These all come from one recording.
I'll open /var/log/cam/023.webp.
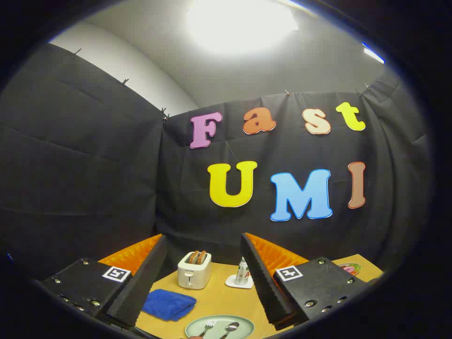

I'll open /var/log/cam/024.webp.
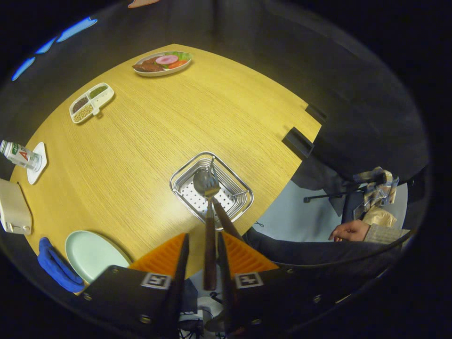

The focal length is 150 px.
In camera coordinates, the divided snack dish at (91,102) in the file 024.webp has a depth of 0.282 m.
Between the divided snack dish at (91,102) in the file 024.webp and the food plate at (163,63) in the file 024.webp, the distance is 0.283 m.
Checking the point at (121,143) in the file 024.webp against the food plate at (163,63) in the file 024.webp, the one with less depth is the point at (121,143) in the file 024.webp.
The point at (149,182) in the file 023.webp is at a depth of 0.929 m.
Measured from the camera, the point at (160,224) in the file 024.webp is 0.253 m away.
